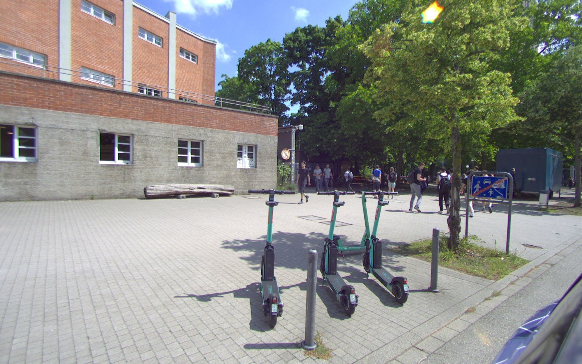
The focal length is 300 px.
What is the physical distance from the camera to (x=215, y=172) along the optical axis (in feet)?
47.1

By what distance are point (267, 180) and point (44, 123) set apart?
375 inches

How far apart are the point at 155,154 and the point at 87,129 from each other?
2.54m

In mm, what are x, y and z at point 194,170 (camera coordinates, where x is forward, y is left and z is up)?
(13731, 4222, 348)

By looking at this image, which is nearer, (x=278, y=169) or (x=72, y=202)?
(x=72, y=202)

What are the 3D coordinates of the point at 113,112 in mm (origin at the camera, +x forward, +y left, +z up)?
(11684, 6737, 2482)

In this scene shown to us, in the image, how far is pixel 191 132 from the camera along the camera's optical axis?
13.6 meters

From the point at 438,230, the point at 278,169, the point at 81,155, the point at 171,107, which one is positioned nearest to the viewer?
the point at 438,230

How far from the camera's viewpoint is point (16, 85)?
9.92m

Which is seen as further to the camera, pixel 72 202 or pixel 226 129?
pixel 226 129

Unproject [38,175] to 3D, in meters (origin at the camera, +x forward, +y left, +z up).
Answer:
(10.33, 8.55, 0.12)

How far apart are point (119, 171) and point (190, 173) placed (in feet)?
9.31

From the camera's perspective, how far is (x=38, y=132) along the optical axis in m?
10.3

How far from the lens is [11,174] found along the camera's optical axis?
9923 millimetres

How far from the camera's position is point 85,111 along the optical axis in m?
11.1

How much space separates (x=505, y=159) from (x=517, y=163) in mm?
677

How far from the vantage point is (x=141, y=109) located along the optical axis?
12.3 meters

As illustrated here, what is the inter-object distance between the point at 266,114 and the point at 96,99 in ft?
25.3

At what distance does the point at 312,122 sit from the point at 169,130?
15.4m

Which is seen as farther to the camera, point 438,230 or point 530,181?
point 530,181

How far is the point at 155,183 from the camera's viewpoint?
12684 millimetres

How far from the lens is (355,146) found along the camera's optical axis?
77.4 ft

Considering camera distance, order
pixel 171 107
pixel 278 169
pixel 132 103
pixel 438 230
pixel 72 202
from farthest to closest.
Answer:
pixel 278 169, pixel 171 107, pixel 132 103, pixel 72 202, pixel 438 230
